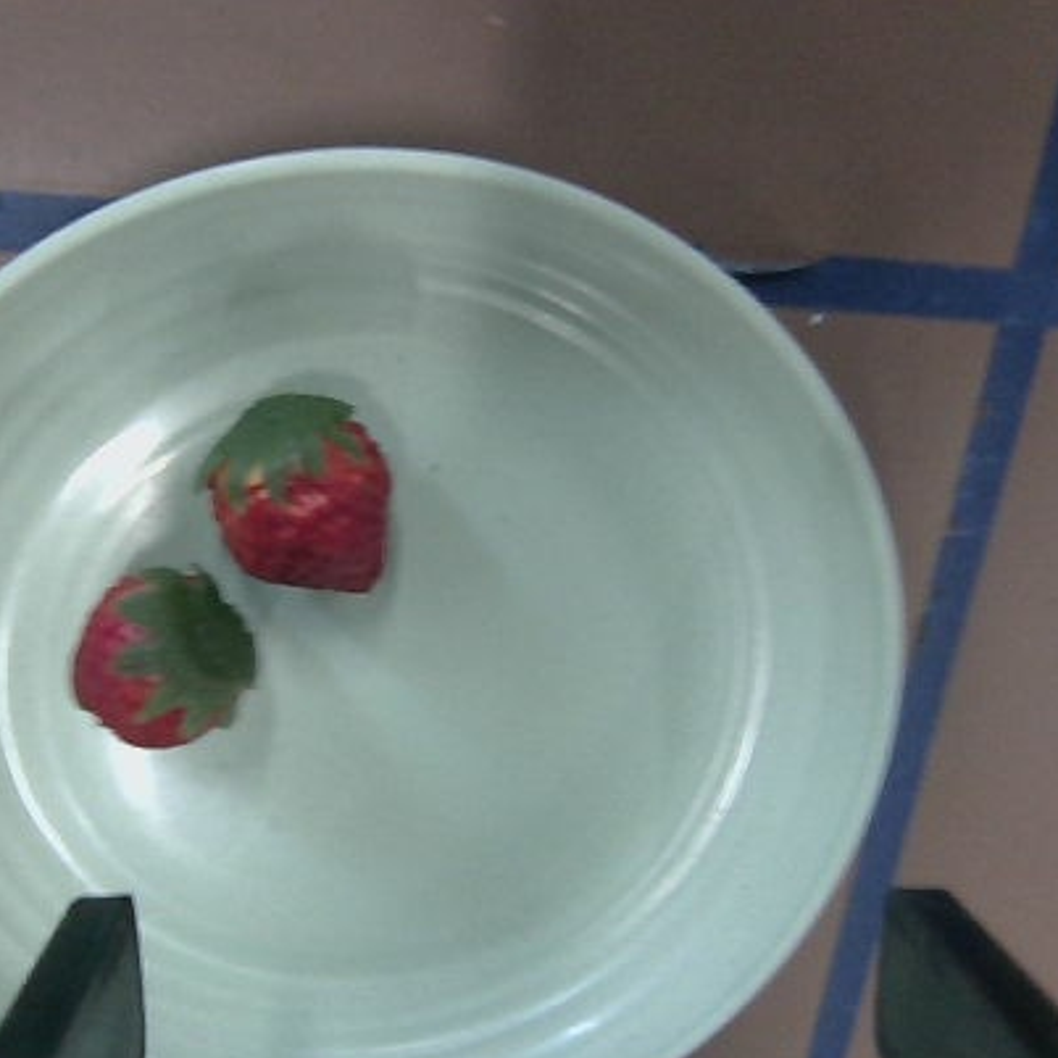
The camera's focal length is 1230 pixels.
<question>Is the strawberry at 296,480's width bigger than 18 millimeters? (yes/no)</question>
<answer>yes</answer>
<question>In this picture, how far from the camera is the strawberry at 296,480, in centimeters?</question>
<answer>About 19.4 centimeters from the camera.</answer>
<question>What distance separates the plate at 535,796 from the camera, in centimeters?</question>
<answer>The depth is 24.5 centimeters.</answer>
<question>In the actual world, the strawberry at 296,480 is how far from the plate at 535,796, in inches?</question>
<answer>That's roughly 3.4 inches.</answer>
